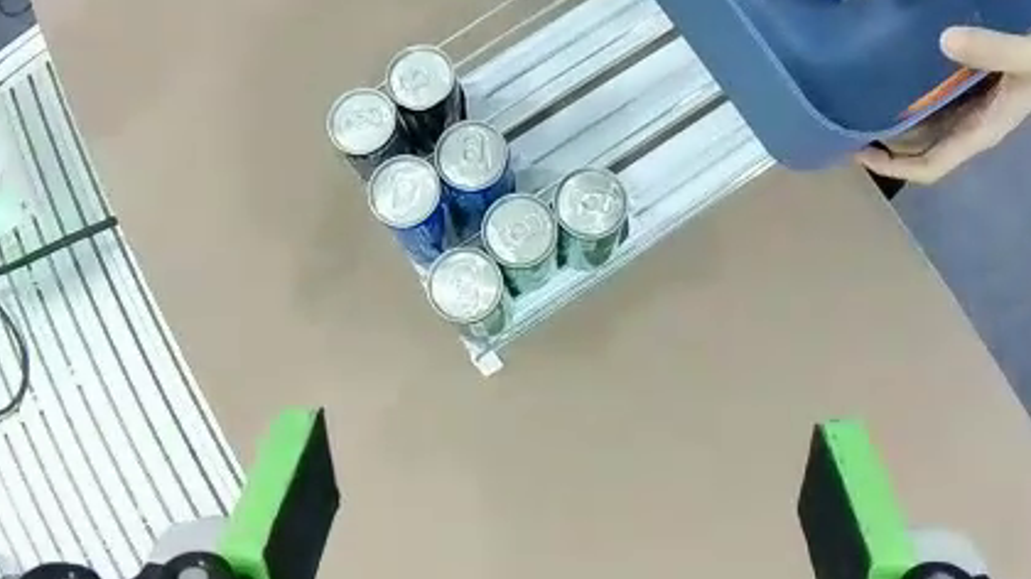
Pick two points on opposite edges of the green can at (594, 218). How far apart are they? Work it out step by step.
Actual size ≈ 4.7 cm
Edges: (558, 218), (627, 218)
Size in the image = 627 − 558 = 69 px
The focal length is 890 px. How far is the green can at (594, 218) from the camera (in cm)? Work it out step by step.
Distance = focal length × actual size / size in the image = 890 × 4.7 / 69 = 60.6 cm
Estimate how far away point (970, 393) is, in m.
0.700
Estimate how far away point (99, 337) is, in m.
0.861
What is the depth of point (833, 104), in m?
0.517
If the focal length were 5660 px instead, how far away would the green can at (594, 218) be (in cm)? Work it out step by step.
Distance = focal length × actual size / size in the image = 5660 × 4.7 / 69 = 385.5 cm
